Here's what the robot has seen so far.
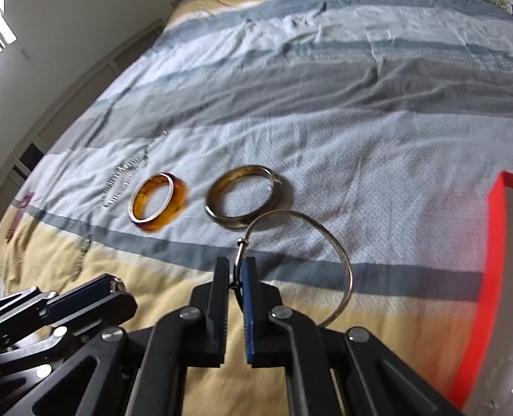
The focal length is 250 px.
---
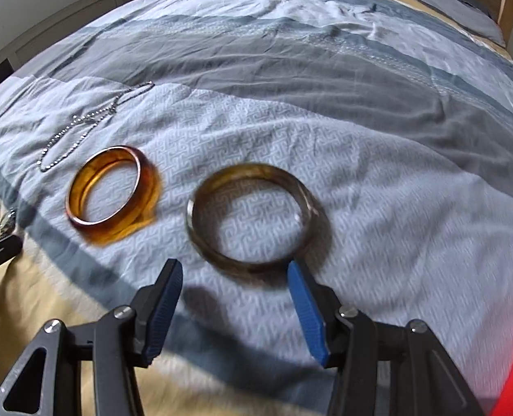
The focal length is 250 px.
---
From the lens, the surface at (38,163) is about 182mm away.
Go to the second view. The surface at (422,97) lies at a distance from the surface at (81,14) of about 1583mm.
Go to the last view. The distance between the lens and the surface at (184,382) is 100mm.
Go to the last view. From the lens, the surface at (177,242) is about 140mm away.
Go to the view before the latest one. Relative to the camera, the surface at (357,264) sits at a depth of 174mm.
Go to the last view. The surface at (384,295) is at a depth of 124mm.
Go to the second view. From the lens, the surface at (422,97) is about 227mm away.
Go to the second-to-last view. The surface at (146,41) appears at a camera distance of 1509mm.
